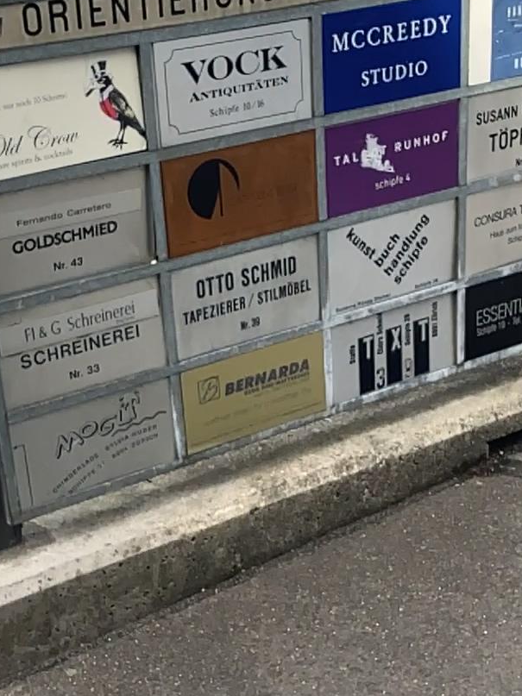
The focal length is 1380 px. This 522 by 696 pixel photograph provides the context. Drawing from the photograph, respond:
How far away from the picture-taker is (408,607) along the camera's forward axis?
2580 mm

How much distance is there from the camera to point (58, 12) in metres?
2.25

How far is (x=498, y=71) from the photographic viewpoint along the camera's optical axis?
2.77 meters

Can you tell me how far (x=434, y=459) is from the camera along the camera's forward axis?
292cm

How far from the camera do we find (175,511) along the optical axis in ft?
8.74

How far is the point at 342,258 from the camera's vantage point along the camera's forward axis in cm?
272

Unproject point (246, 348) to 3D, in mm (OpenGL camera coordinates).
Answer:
(-28, -2, -2650)

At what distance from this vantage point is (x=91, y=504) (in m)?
2.56

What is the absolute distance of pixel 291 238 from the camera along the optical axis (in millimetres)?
2636

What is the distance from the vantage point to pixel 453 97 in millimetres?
2732

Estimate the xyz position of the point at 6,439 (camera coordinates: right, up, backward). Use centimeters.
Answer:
(-43, -16, -238)
